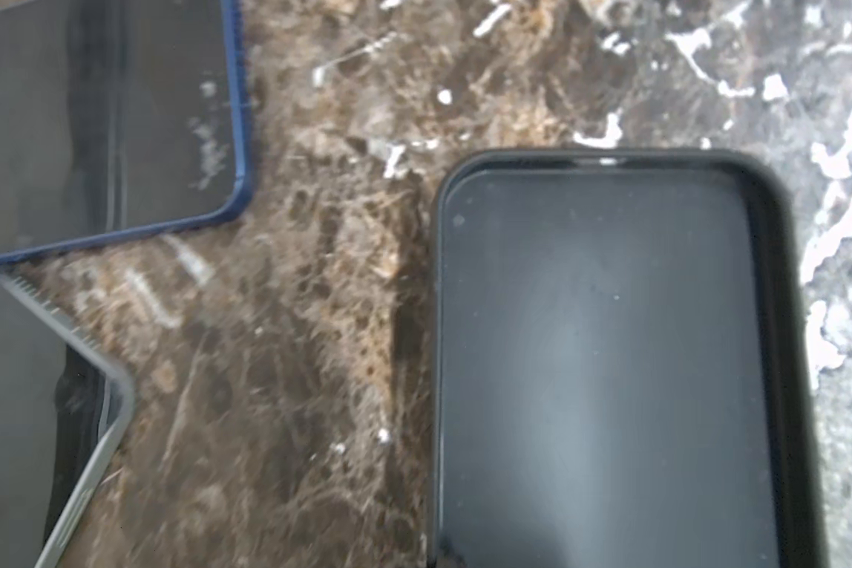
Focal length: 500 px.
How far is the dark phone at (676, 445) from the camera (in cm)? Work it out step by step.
Actual size ≈ 7.9 cm
Opposite edges: (436, 458), (810, 439)
Size in the image = √((810 − 436)² + (458 − 439)²) = 374 px
Distance from the camera = focal length × actual size / size in the image = 500 × 7.9 / 374 = 10.6 cm
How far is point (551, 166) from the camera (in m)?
0.116
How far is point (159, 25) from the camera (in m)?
0.139
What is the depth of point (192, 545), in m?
0.142
